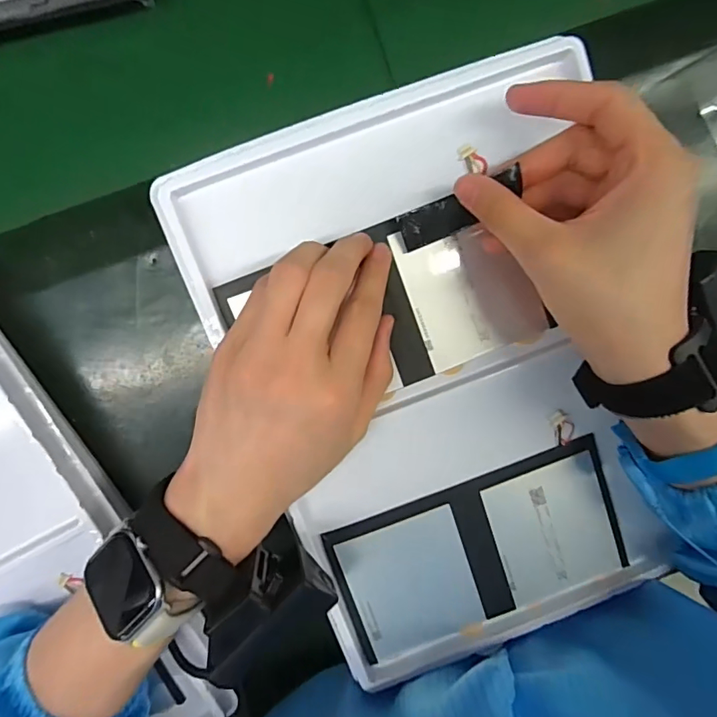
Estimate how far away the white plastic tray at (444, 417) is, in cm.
28.7
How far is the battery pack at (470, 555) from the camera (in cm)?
30.6
